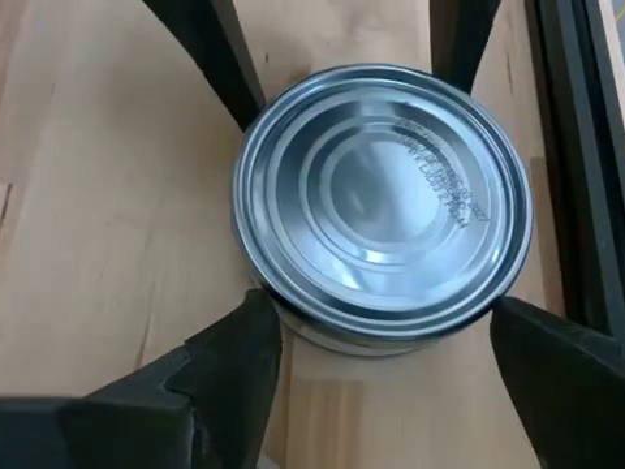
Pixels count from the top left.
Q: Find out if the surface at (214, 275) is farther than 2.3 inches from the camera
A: Yes
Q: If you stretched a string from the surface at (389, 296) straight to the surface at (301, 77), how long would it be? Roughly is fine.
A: 4 inches
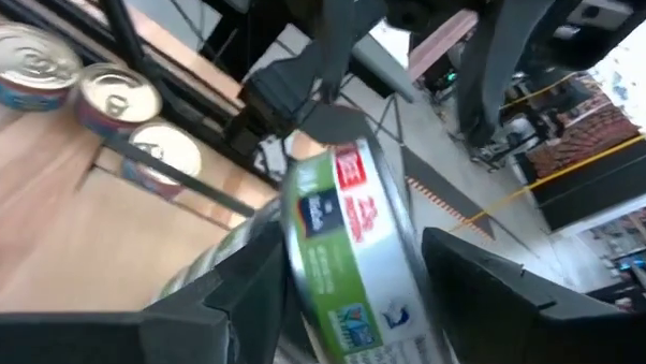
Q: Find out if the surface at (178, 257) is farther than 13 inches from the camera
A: No
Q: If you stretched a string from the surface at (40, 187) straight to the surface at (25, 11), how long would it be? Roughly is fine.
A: 9 inches
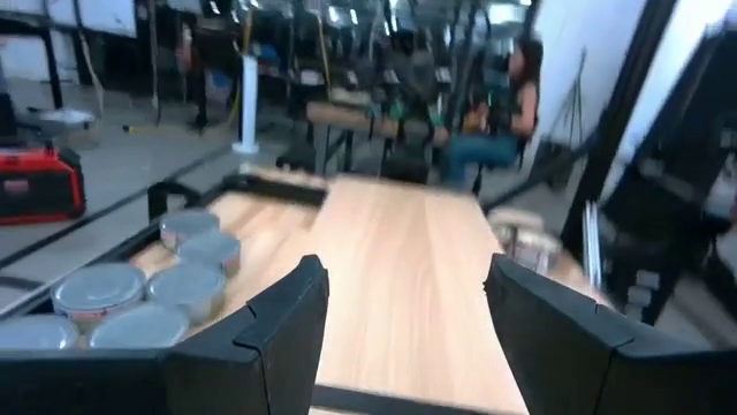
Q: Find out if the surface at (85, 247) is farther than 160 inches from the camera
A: No
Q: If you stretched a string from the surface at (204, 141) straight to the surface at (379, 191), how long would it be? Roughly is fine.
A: 159 inches
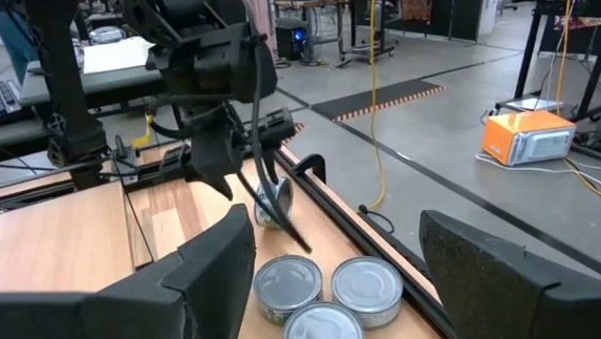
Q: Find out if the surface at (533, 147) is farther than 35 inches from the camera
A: Yes
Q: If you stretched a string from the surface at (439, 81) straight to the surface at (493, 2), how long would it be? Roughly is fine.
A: 97 inches
